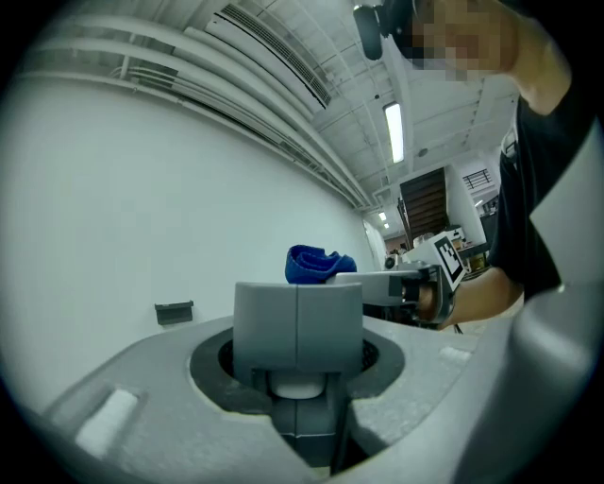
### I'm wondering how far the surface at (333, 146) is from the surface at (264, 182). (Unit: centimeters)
143.9 cm

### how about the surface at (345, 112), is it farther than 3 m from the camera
nope

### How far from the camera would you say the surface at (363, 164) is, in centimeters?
239.3 cm

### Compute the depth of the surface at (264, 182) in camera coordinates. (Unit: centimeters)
128.5 cm

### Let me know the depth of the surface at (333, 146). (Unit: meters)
1.971 m

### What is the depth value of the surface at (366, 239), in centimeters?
396.4 cm

